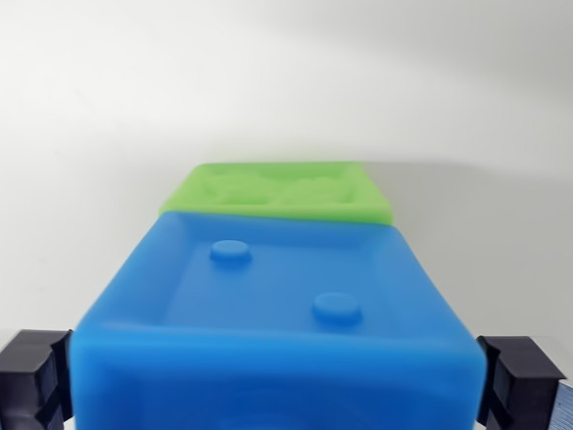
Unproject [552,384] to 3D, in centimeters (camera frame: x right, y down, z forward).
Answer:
(5.0, 3.2, 9.3)

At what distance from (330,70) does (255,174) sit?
0.04 meters

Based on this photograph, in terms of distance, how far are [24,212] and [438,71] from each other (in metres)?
0.14

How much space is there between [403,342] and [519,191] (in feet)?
0.37

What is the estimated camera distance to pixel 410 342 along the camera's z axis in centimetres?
6.8

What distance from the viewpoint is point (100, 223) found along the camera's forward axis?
16.6 centimetres

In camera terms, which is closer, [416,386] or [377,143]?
[416,386]

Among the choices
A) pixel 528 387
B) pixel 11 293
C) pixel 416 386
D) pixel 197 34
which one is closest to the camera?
pixel 416 386

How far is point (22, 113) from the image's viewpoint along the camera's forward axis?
0.16 metres

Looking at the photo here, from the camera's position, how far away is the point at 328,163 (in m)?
0.16

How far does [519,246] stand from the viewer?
16.7 centimetres

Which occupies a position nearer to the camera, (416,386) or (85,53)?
(416,386)

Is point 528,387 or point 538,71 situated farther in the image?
point 538,71

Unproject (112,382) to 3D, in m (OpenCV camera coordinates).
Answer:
(-0.024, 0.023, 0.068)

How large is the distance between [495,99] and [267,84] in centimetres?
7.0

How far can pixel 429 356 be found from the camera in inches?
2.62

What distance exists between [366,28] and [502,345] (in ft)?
0.31

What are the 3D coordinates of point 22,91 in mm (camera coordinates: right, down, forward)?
(-81, -38, 154)

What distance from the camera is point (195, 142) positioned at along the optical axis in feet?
0.52

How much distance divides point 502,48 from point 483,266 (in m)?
0.07

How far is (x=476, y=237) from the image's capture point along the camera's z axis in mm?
166

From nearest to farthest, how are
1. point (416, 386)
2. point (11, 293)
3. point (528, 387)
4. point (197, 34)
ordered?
point (416, 386) → point (528, 387) → point (197, 34) → point (11, 293)

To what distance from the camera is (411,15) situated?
14.7cm
